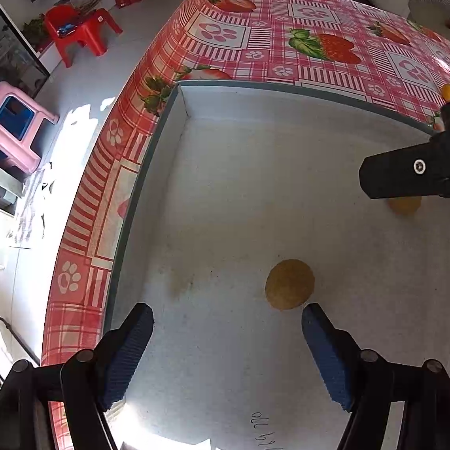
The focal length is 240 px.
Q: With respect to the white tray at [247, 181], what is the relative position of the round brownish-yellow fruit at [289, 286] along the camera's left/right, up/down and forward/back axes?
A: right by 1.7 centimeters, down by 6.0 centimeters and back by 3.9 centimeters
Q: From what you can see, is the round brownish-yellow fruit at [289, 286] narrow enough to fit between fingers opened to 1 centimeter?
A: no
